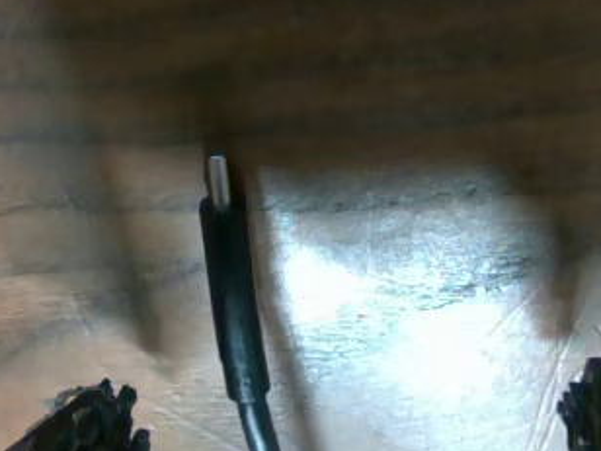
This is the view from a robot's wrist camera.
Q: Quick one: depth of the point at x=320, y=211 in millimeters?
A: Roughly 95mm.
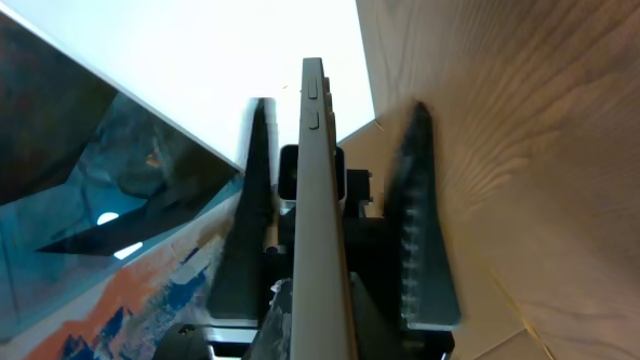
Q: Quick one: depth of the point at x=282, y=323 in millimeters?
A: Roughly 70mm.
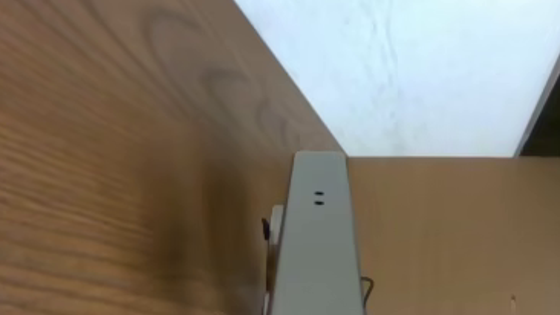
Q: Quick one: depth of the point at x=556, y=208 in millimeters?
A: Roughly 967mm.
